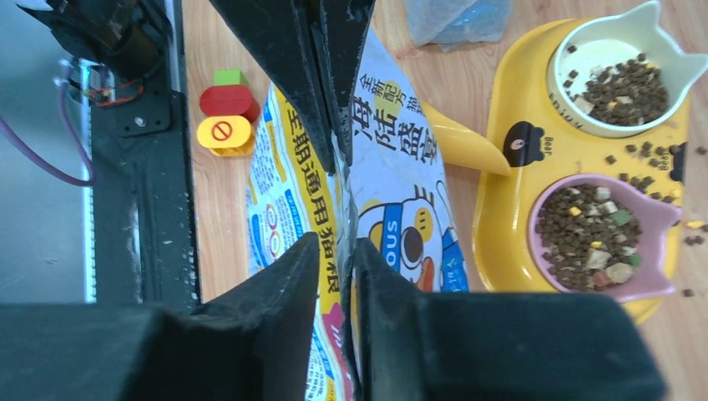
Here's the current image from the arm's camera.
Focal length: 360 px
### Figure out whether the white printed foil bag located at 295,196 lies left or right of the hand.
1) left 2) right
1) left

### How far away is the yellow scoop located at 467,150 from the hand's fingertips?
1) 502 millimetres 2) 259 millimetres
2) 259 millimetres

### Is the pink bowl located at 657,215 less than 200 millimetres from the gripper's fingertips?
1) Yes 2) No
2) No

### How far is the white printed foil bag beyond where the jaws currently end, along the gripper axis?
1) 177 millimetres 2) 96 millimetres 3) 52 millimetres 4) 327 millimetres
3) 52 millimetres

